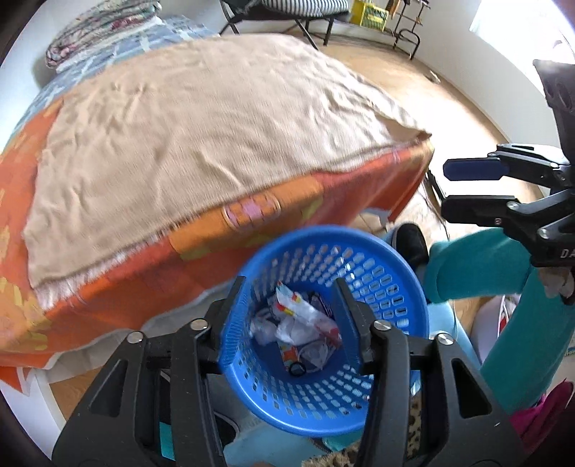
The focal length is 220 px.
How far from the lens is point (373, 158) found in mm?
273

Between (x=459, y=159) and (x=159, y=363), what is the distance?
0.222 meters

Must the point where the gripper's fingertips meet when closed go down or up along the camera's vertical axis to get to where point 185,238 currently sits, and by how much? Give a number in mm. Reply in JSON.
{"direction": "up", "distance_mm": 25}

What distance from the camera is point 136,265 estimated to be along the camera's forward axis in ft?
0.530

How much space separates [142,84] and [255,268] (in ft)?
1.232

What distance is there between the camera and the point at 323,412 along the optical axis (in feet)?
0.677

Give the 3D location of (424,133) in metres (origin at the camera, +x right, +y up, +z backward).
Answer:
(0.241, 0.166, -0.314)

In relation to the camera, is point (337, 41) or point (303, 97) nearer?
point (303, 97)

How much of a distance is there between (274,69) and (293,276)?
1.255 ft

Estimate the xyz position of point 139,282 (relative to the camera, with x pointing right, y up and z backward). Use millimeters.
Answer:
(-146, -54, -175)

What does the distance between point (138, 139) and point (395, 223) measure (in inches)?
25.39

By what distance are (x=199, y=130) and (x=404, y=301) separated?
1.129 ft

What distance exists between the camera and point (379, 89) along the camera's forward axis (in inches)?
14.94

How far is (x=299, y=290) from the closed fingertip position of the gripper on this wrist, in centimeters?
32.7

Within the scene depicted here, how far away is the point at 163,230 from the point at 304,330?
340 mm

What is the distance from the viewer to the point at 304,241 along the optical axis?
26.8 centimetres

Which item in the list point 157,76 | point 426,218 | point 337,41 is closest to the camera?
point 157,76

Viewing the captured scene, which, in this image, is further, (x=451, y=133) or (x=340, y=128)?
(x=451, y=133)

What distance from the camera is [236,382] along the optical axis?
173mm

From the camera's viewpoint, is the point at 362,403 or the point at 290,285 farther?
the point at 290,285

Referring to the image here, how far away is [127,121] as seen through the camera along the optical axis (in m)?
0.221

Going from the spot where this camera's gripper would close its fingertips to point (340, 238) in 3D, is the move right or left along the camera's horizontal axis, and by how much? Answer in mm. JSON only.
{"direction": "right", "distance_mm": 65}

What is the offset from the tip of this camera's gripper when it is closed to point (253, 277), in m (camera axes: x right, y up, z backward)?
(-0.040, -0.022, -0.111)

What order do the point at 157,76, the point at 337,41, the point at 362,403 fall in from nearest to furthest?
the point at 362,403 < the point at 157,76 < the point at 337,41

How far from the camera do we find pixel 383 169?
0.278 metres

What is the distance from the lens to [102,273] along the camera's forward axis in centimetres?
14.9

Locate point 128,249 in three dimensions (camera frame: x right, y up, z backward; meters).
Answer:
(-0.147, -0.021, -0.164)
